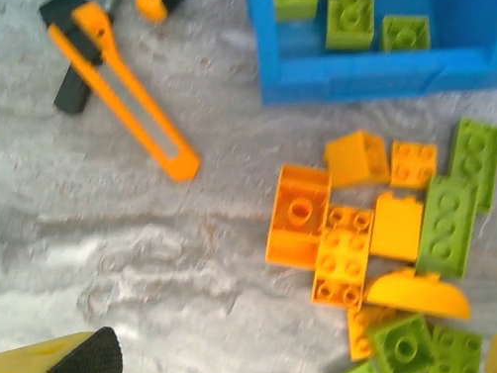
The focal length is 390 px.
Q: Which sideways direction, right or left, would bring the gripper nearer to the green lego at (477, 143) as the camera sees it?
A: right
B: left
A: A: right
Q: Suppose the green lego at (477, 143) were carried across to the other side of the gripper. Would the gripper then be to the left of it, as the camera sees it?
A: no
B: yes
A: A: no
